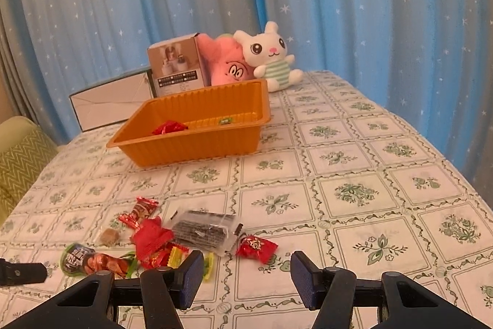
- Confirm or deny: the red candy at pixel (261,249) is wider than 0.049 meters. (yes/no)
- No.
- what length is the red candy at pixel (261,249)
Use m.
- About 0.034 meters.
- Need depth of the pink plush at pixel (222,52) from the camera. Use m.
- About 0.658 meters.
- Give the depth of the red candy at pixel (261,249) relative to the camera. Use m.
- About 0.257 meters.
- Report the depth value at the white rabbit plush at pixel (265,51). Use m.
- About 0.612 meters.
